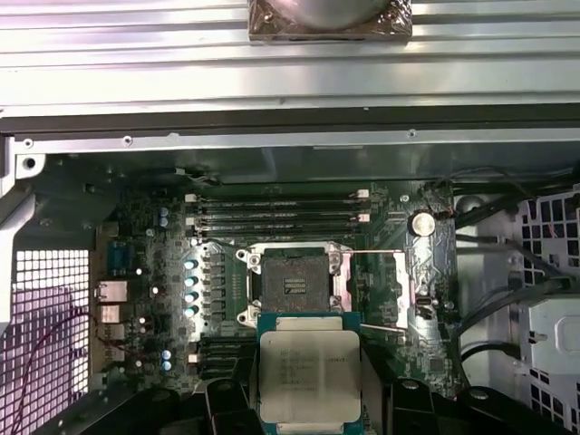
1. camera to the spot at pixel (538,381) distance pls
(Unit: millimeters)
Maybe 304 millimeters.
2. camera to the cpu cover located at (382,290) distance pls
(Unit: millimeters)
Maybe 316 millimeters.
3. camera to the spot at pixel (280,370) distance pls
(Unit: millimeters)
Maybe 153 millimeters.
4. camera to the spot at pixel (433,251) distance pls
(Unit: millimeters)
Maybe 317 millimeters.
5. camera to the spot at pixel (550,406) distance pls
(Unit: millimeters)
Maybe 291 millimeters.
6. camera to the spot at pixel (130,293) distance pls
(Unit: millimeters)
Maybe 298 millimeters.
